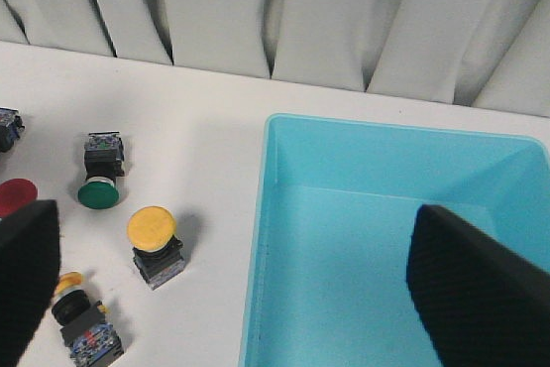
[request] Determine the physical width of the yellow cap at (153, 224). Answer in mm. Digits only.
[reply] 37
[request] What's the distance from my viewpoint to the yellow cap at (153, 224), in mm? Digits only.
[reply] 391
